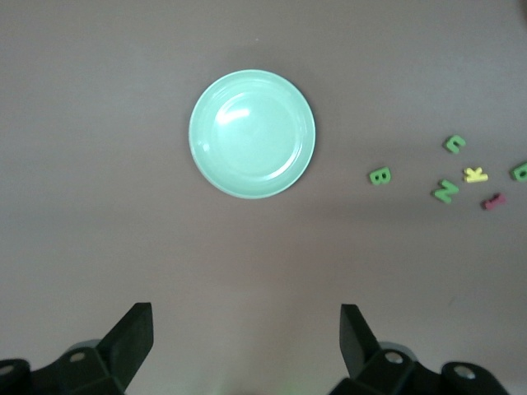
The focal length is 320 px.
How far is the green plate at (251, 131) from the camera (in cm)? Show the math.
Actual size ≈ 19.9 cm
Edges: (252, 70), (252, 197)
Size in pixels = 197 − 70 = 127 px
Depth = focal length × actual size ÷ size in pixels = 320 × 19.9 ÷ 127 = 50.1 cm
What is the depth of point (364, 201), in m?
0.545
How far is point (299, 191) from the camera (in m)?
0.546
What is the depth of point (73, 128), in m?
0.539
